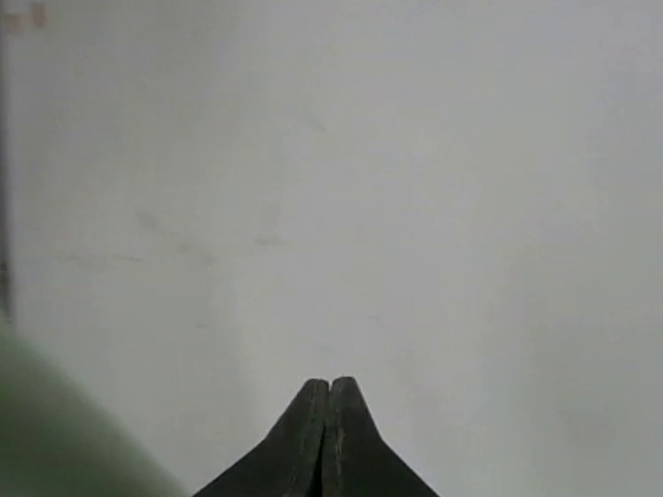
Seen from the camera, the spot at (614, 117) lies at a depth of 45.0 centimeters.
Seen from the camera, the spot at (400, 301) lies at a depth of 40.7 centimeters.
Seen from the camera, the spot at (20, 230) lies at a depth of 45.5 centimeters.
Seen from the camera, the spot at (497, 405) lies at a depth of 37.4 centimeters.
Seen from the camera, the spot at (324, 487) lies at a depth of 8.7 centimeters.
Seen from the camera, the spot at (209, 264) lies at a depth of 43.1 centimeters.
